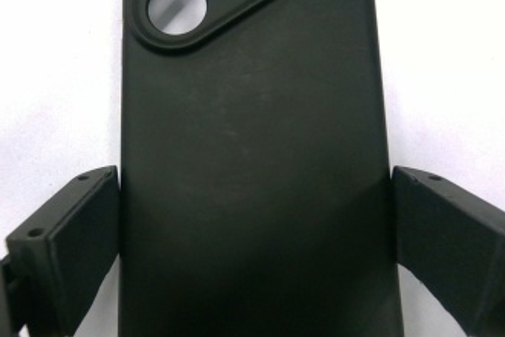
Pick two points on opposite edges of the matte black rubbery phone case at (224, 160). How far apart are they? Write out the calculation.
Physical size ~ 7.1 cm
Opposite edges: (123, 160), (387, 160)
Apparent size = 387 - 123 = 264 px
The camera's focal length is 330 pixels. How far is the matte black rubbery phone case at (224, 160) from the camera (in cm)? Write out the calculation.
Distance from the camera = focal length * physical size / apparent size = 330 * 7.1 / 264 = 8.9 cm
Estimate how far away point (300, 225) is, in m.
0.087
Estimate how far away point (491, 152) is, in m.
0.102
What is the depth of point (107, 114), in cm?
10.7
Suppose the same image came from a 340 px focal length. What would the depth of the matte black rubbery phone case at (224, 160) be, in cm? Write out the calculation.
Distance from the camera = focal length * physical size / apparent size = 340 * 7.1 / 264 = 9.1 cm
